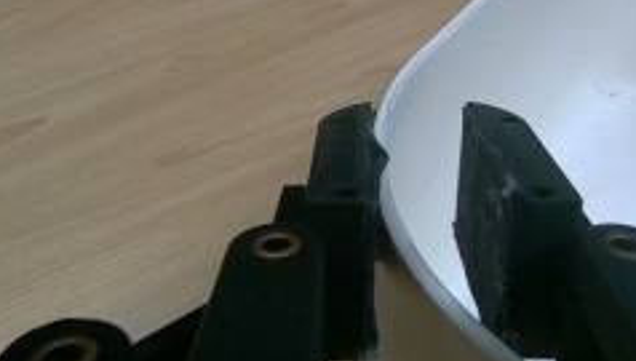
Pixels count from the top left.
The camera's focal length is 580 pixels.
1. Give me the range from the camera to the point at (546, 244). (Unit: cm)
That's 7.6 cm.
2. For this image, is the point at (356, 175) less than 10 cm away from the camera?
Yep.
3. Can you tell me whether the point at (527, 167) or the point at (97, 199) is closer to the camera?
Should be the point at (527, 167).
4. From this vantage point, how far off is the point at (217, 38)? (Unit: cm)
Roughly 32.4 cm.
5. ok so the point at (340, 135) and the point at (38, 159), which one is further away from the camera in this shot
It would be the point at (38, 159).
